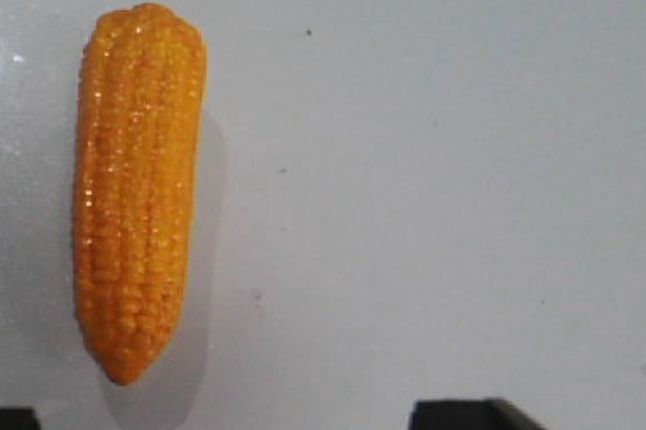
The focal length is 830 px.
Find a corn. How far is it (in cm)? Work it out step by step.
Pixel: (146, 58)
Endpoints: (113, 379), (150, 3)
Apparent span = sqrt((150 - 113)^2 + (379 - 3)^2) = 378 px
True span: about 13.5 cm
Depth = focal length * true span / apparent span = 830 * 13.5 / 378 = 29.6 cm
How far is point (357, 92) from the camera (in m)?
0.346
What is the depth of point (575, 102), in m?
0.353
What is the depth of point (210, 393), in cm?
30.0
